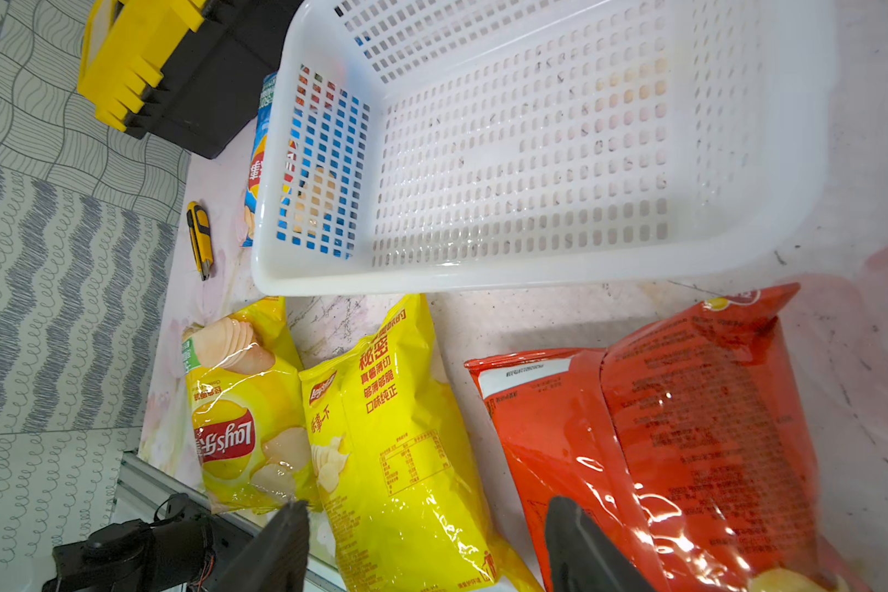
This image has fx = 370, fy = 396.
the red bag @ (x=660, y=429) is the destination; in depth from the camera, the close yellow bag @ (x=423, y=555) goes closer
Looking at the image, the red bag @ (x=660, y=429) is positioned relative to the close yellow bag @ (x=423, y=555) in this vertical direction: up.
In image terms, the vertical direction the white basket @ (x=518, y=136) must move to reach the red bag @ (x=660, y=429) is down.
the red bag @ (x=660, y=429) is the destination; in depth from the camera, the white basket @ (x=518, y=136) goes closer
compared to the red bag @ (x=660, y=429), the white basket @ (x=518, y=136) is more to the left in this shot.
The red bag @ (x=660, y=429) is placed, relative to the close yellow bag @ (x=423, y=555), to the right in this shot.
